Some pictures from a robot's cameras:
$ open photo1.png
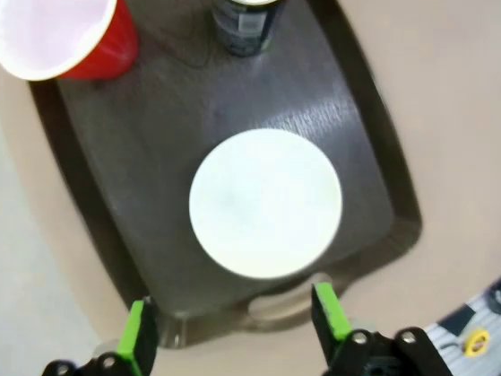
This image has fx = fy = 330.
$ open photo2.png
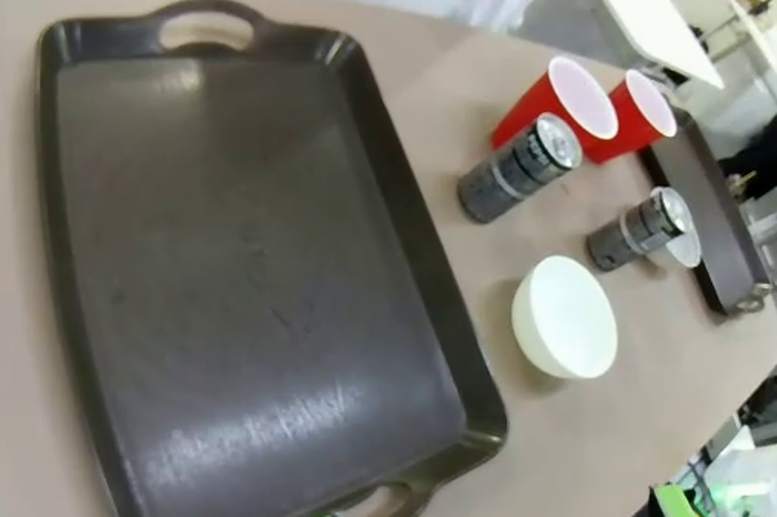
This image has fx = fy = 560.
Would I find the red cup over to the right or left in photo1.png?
Left
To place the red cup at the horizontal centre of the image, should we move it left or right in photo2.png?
Left
